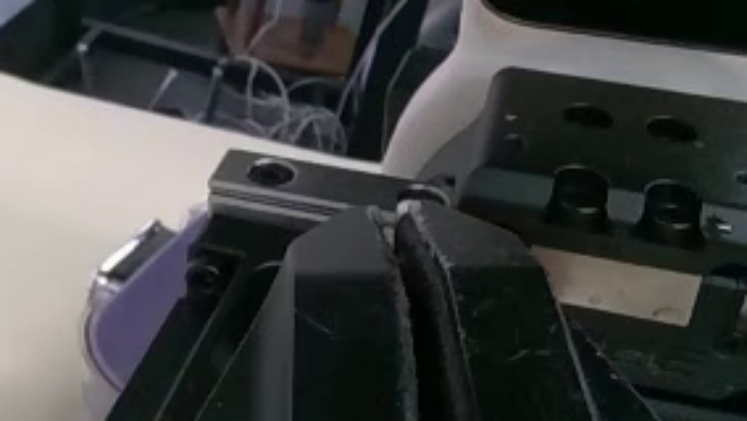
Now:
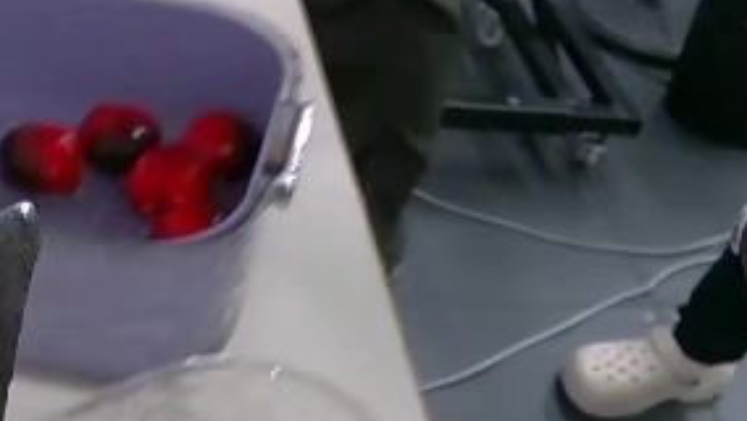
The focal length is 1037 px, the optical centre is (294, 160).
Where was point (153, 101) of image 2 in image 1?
hidden
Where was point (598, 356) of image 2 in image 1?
out of view
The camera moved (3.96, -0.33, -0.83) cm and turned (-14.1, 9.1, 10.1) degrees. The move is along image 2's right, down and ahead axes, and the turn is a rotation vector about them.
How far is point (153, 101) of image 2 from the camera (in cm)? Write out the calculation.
Same point in image 1: hidden, so can't triangulate
Depth by eye ≈ 43.4 cm
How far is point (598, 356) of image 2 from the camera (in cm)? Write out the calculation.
Same point in image 1: out of view, so can't triangulate
Depth by eye ≈ 136.5 cm
